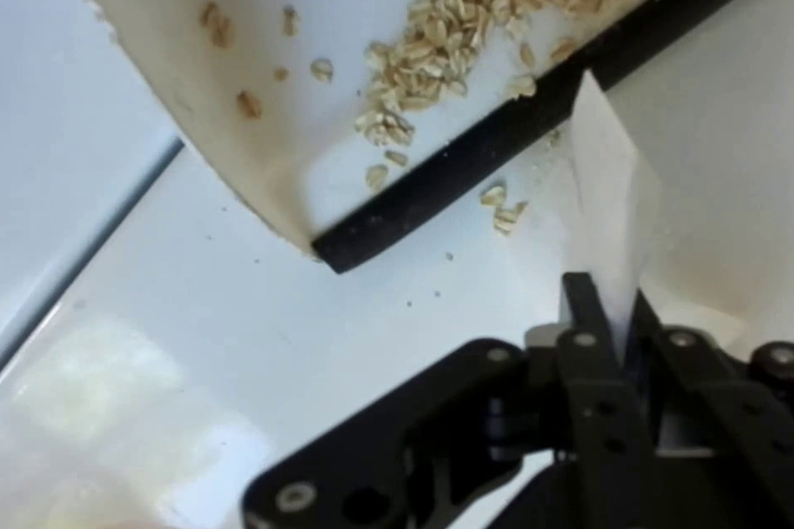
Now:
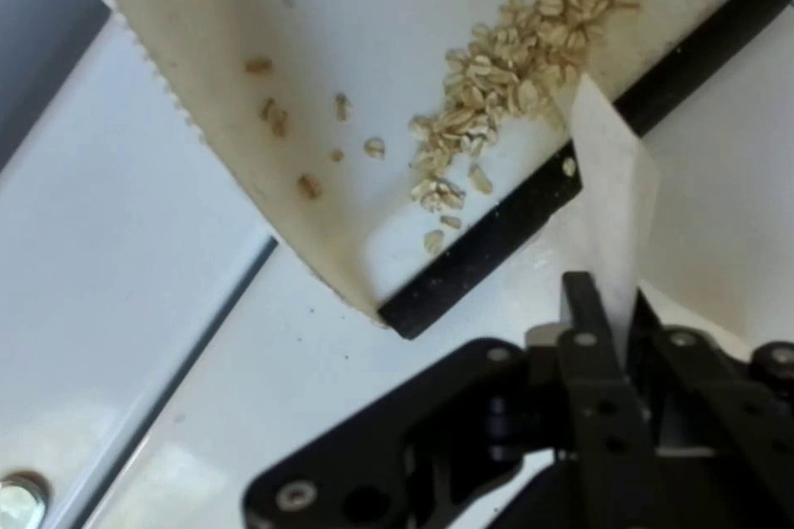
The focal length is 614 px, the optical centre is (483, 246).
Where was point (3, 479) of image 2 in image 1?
out of view
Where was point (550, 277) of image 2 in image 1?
[496, 226]
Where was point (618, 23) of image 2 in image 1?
out of view
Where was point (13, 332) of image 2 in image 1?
out of view
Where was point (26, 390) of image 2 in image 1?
out of view
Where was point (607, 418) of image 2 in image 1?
on the gripper
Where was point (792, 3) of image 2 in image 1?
out of view
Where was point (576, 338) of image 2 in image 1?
on the gripper
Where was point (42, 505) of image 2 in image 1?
out of view
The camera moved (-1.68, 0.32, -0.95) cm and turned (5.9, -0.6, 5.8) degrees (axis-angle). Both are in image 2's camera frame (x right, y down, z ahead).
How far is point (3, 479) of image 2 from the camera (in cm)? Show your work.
Same point in image 1: out of view, so can't triangulate
Estimated depth ≈ 20.9 cm
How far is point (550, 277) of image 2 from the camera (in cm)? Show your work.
Same point in image 1: (496, 226)
Lens distortion: small
Corrected for the turn = (496, 226) rotated by (-5.9, 0.6, -5.8) degrees = (504, 288)
Disparity in x = 504 − 550 = -46 px
Pixels from centre = 504 − 483 = 21 px
Depth = (focal length × move right − pixels from centre × move ahead) / disparity = (614 × (-1.68) − 21 × (-0.95)) / (-46) = (-1031.52 − (-19.95)) / (-46) = -1011.57 / (-46) = 22.0 cm
